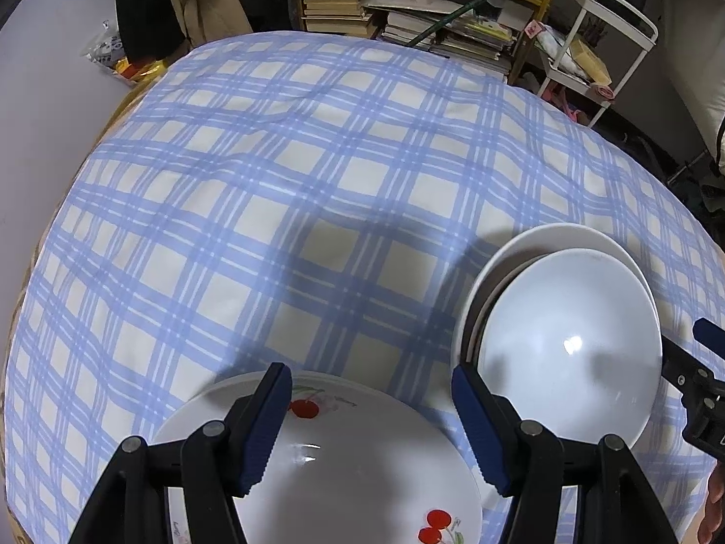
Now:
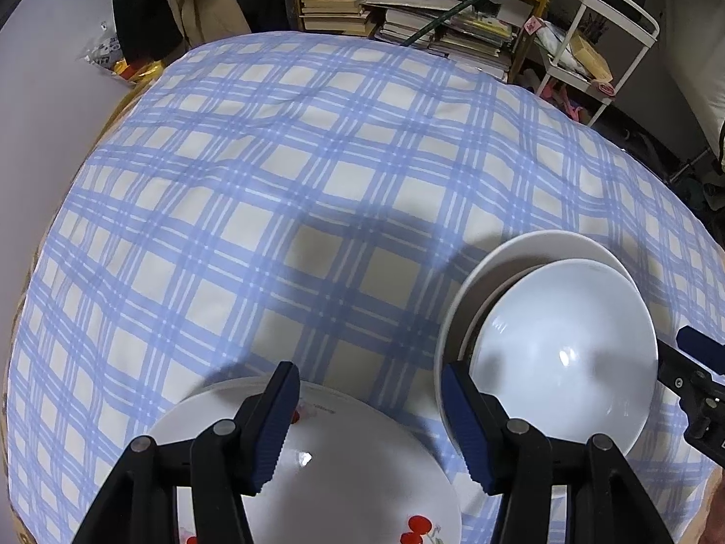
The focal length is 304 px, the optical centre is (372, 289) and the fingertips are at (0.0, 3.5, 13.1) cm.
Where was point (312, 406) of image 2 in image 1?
[333, 398]
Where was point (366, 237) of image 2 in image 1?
[383, 231]
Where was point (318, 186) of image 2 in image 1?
[332, 181]
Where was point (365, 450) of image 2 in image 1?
[385, 444]
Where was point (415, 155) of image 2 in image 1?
[427, 152]
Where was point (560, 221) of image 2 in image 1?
[567, 218]
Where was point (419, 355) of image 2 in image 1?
[435, 349]
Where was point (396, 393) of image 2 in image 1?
[414, 386]
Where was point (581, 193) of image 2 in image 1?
[585, 192]
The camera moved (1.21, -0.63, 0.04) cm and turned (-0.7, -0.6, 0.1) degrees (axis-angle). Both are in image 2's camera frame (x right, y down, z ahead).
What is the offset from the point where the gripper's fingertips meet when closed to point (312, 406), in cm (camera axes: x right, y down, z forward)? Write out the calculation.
In image 1: (333, 398)
Lens distortion: small
Corrected for the turn = (333, 398) rotated by (0.7, 0.6, -0.1) degrees = (337, 394)
Disparity in x = 337 - 312 = 25 px
Pixels from centre = 337 - 372 = -35 px
Depth = (focal length * move right - pixels from centre * move ahead) / disparity = (304 * 1.21 - (-35) * 0.04) / 25 = (367.84 - (-1.4)) / 25 = 369.24 / 25 = 14.8 cm
Right of the camera ≈ -3.1 cm
Down from the camera ≈ 6.1 cm
Offset = (right, down, depth) - fingertips = (-3.1, 6.1, 14.8) - (0.0, 3.5, 13.1) = (-3.1, 2.6, 1.7) cm
Would closing now pinch that exact spot? no
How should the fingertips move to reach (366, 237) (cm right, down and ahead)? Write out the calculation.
In image 1: (383, 231)
Lens distortion: small
Corrected for the turn = (383, 231) rotated by (0.7, 0.6, -0.1) degrees = (386, 227)
Disparity in x = 386 - 366 = 20 px
Pixels from centre = 386 - 372 = 14 px
Depth = (focal length * move right - pixels from centre * move ahead) / disparity = (304 * 1.21 - 14 * 0.04) / 20 = (367.84 - 0.56) / 20 = 367.28 / 20 = 18.4 cm
Right of the camera = (x - centre x) * depth / focal length = (366 - 372) * 18.4 / 304 = -0.4 cm
Down from the camera = (y - centre y) * depth / focal length = (237 - 289) * 18.4 / 304 = -3.1 cm
Offset = (right, down, depth) - fingertips = (-0.4, -3.1, 18.4) - (0.0, 3.5, 13.1) = (-0.4, -6.6, 5.3) cm
Would closing now pinch that exact spot? no
